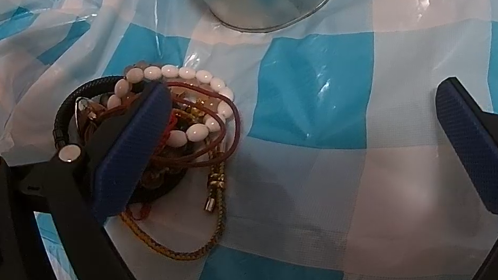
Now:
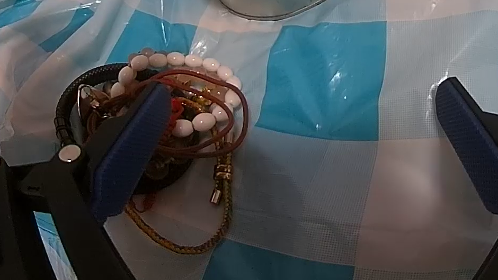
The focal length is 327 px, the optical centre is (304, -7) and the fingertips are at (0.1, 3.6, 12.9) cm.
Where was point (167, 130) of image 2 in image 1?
[161, 141]
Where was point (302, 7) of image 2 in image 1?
[292, 19]
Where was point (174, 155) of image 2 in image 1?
[168, 165]
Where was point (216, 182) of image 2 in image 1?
[210, 190]
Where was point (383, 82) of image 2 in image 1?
[371, 92]
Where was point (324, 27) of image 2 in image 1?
[313, 39]
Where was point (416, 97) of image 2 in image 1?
[403, 105]
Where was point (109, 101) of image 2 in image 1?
[106, 112]
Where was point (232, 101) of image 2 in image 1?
[224, 112]
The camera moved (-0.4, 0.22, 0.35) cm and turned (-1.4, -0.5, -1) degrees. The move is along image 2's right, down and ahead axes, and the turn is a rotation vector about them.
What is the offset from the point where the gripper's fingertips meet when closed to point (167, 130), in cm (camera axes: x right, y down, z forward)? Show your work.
Same point in image 1: (161, 141)
Lens distortion: too large to triangulate
Depth by eye ≈ 11.8 cm
Right of the camera ≈ -5.6 cm
Down from the camera ≈ 5.6 cm
From the fingertips = (right, down, depth) - fingertips = (-5.6, 5.6, 11.8) - (0.1, 3.6, 12.9) = (-5.7, 2.0, -1.1) cm
Is that point where the fingertips would close? no
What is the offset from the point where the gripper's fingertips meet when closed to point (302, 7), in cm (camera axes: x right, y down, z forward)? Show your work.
Same point in image 1: (292, 19)
Lens distortion: small
With the camera's turn undone = (292, 19) rotated by (1.4, 0.5, 1) degrees = (294, 11)
Parallax in x = 294 - 302 = -8 px, too small to triangulate
Depth by eye ≈ 16.8 cm
Right of the camera = (x - centre x) · depth / focal length = (302 - 304) · 16.8 / 327 = -0.1 cm
Down from the camera = (y - centre y) · depth / focal length = (7 - (-7)) · 16.8 / 327 = 0.7 cm
From the fingertips = (right, down, depth) - fingertips = (-0.1, 0.7, 16.8) - (0.1, 3.6, 12.9) = (-0.2, -2.9, 3.9) cm
Is that point where the fingertips would close? no
